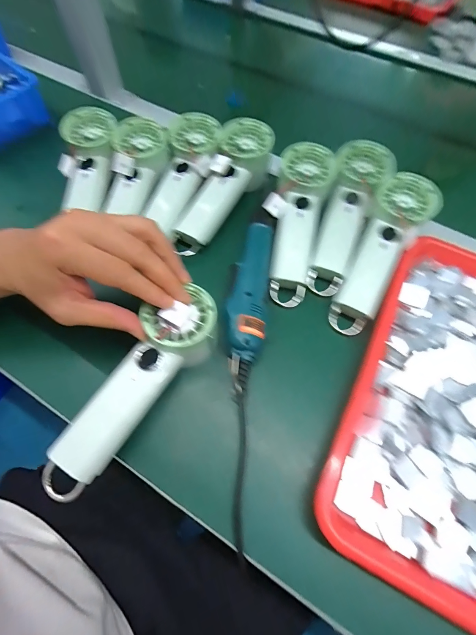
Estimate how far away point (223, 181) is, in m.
0.340
